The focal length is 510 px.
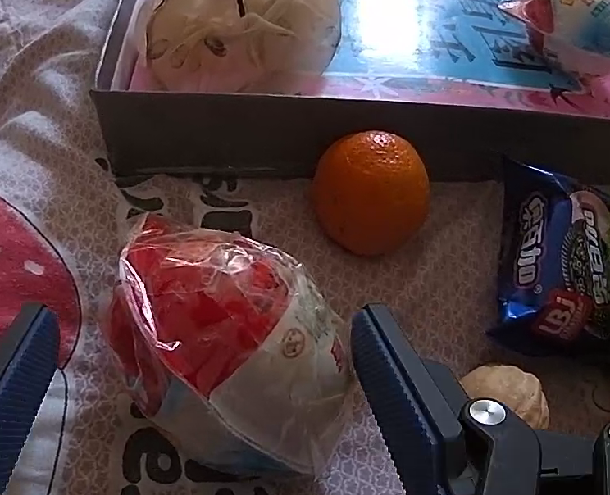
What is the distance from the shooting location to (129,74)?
7.21 inches

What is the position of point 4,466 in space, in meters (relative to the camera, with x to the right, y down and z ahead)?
(-0.050, 0.041, 0.072)

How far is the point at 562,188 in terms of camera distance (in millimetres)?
152

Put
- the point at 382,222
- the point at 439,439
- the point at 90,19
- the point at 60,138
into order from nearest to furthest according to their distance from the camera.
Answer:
the point at 439,439
the point at 382,222
the point at 60,138
the point at 90,19

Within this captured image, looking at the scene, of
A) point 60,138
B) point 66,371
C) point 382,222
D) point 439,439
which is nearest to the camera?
point 439,439

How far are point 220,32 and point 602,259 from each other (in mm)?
158

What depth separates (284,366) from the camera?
0.334 feet

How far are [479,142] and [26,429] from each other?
0.162 m

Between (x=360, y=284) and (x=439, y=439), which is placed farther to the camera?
(x=360, y=284)

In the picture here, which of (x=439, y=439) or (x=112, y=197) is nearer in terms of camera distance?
(x=439, y=439)

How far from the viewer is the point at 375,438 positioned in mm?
137

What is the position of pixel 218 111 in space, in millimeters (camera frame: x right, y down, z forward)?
(-27, -43, 154)

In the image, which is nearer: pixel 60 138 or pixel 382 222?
pixel 382 222

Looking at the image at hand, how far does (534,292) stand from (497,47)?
0.153 meters

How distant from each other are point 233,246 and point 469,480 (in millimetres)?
68

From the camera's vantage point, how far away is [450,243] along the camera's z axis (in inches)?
6.53

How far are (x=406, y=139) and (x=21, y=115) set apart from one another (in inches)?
6.08

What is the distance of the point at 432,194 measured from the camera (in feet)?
0.588

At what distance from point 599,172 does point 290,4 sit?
0.488 ft

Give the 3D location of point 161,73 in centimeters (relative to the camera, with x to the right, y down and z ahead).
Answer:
(-4.9, -6.1, 16.5)

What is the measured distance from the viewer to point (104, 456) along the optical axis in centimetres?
11.7

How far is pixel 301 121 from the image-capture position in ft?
0.519

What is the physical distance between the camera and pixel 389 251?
157 millimetres
